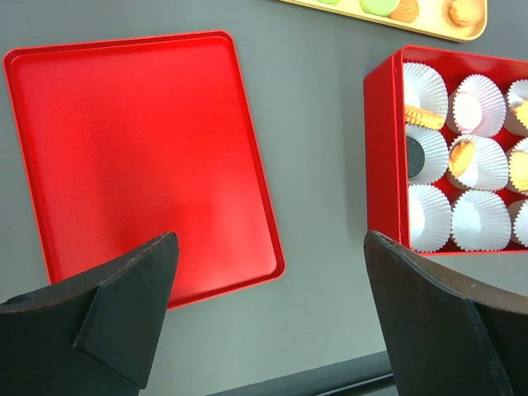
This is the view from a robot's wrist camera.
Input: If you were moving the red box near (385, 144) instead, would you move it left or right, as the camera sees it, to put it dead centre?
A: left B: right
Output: A
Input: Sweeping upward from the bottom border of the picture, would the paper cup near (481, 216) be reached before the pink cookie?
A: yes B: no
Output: A
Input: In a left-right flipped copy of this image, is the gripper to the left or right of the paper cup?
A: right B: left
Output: A
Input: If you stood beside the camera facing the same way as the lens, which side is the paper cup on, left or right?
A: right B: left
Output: A
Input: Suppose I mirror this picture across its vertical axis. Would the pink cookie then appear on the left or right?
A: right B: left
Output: B
